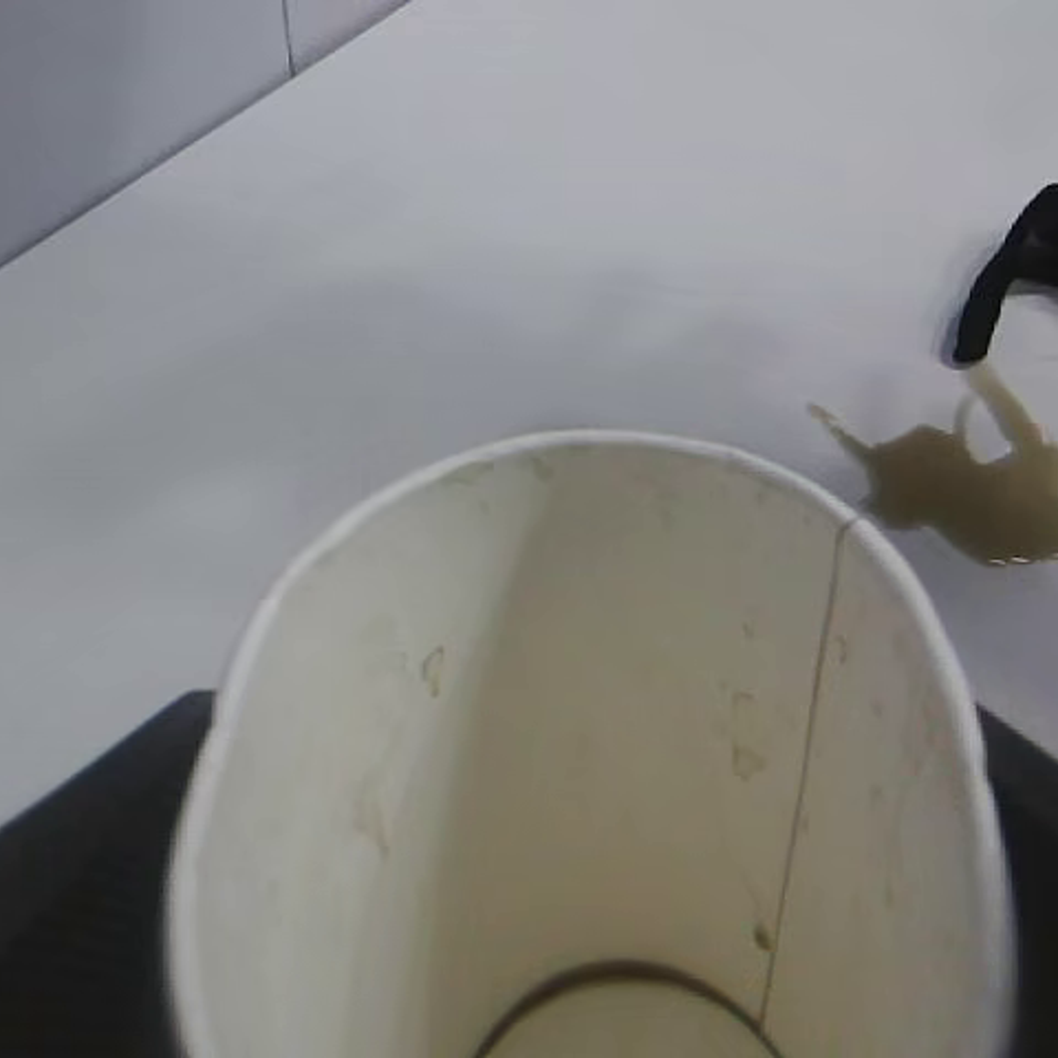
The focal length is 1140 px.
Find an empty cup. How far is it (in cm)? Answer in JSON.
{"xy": [587, 730], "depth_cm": 16.3}
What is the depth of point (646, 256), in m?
0.362
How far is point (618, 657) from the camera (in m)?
0.157
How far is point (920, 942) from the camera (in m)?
0.114
